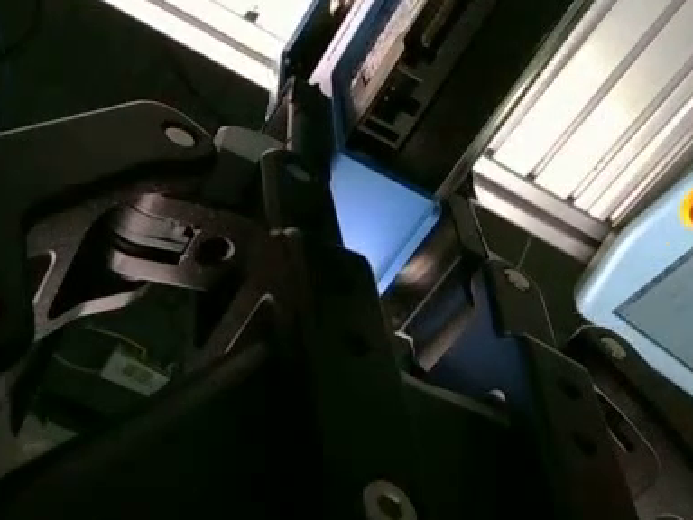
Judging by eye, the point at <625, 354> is twelve centimetres from the camera.
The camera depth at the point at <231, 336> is ten centimetres.
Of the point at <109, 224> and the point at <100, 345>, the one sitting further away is the point at <100, 345>.
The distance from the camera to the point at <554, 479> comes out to eight centimetres.
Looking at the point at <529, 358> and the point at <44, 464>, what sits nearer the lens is the point at <44, 464>.
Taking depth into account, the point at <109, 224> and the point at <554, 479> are seven centimetres apart.
